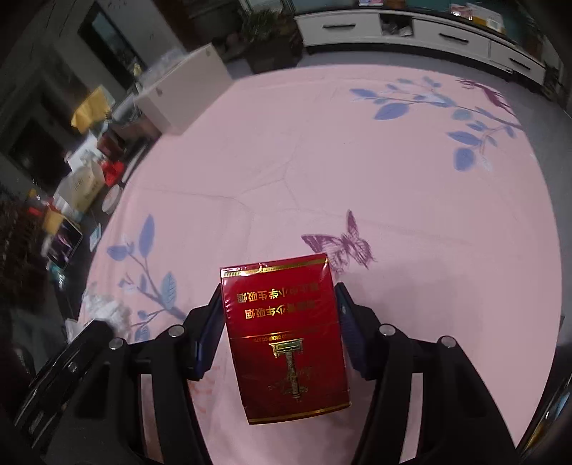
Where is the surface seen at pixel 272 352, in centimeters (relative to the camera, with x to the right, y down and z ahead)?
(-0.5, 5.6, 9.4)

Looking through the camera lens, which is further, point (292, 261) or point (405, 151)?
point (405, 151)

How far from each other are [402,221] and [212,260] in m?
0.181

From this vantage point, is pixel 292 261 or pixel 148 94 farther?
pixel 148 94

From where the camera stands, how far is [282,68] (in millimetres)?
1362

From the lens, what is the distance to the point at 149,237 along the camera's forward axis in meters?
0.265

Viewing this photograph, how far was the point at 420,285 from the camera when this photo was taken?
14.1 cm

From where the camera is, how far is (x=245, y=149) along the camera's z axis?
272mm

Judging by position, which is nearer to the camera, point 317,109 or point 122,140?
point 317,109

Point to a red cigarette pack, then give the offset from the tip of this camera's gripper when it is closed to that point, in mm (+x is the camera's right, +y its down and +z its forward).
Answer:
[286,336], offset (0, 12, -33)

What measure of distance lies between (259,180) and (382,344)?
20.7 cm

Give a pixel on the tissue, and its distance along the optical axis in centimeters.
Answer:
(104, 308), 24.1 centimeters

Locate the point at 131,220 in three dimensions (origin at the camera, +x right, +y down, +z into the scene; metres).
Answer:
(-0.253, -0.021, 0.302)

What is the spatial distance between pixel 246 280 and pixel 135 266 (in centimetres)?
23.7

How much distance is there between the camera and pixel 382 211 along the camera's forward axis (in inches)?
6.95

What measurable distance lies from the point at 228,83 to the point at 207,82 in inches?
2.33

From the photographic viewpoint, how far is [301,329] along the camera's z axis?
0.321 ft

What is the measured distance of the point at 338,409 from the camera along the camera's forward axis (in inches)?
3.26

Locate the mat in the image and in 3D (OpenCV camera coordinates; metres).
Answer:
[358, 172], at (0.072, -0.060, 0.202)

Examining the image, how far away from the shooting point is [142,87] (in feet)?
1.032
